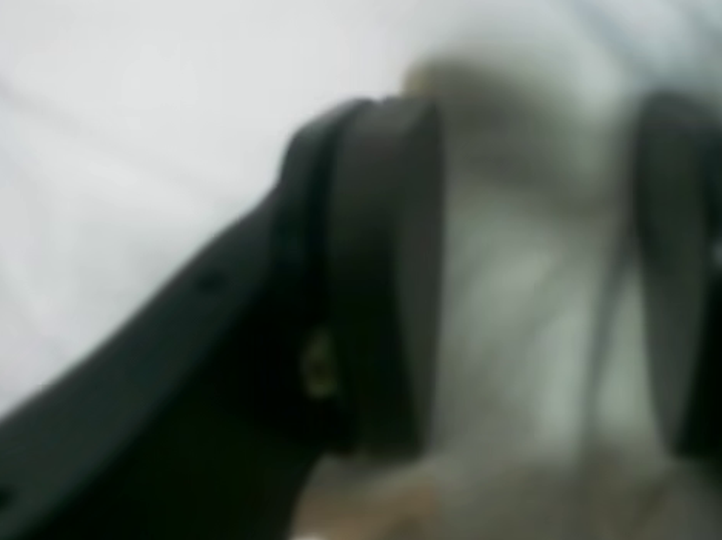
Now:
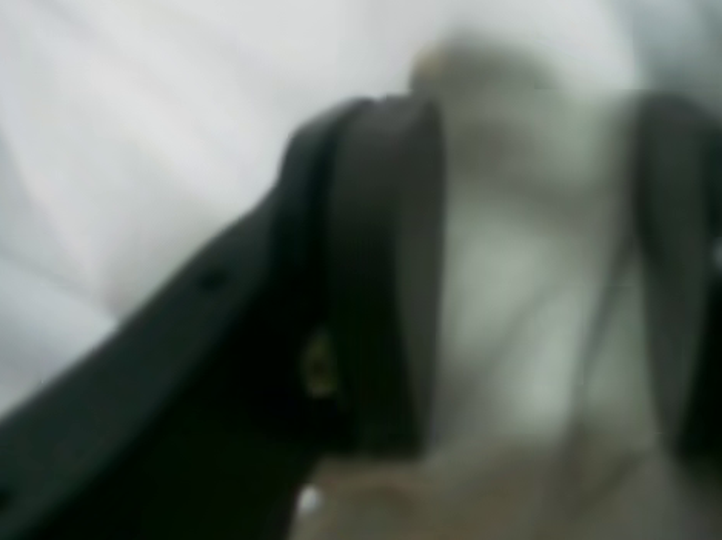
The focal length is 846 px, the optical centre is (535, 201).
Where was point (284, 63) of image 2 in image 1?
[139, 105]
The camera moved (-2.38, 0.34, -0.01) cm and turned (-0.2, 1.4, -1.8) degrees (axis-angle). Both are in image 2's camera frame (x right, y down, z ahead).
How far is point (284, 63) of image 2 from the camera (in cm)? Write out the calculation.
Same point in image 1: (139, 105)
Lens distortion: small
Corrected for the turn = (139, 105) rotated by (0.2, -1.4, 1.8) degrees = (117, 88)
Parallax in x = 117 - 284 = -167 px
Pixels from centre = 117 - 535 = -418 px
Depth = (focal length * move right - pixels from centre * move ahead) / parallax = (846 * (-2.38) - (-418) * (-0.01)) / (-167) = (-2013.48 - 4.18) / (-167) = -2017.66 / (-167) = 12.1 cm
